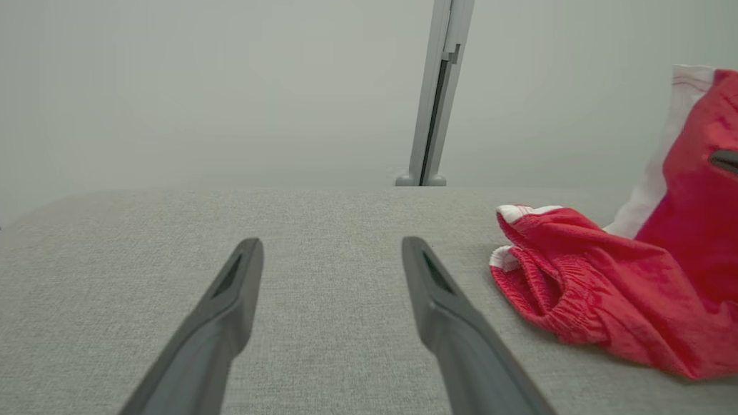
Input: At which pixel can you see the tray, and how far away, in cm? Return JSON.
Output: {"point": null, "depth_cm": null}
Input: Give a pixel on the garment, and its distance along the optical axis in cm. Return JSON.
Output: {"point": [633, 300], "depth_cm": 22.6}
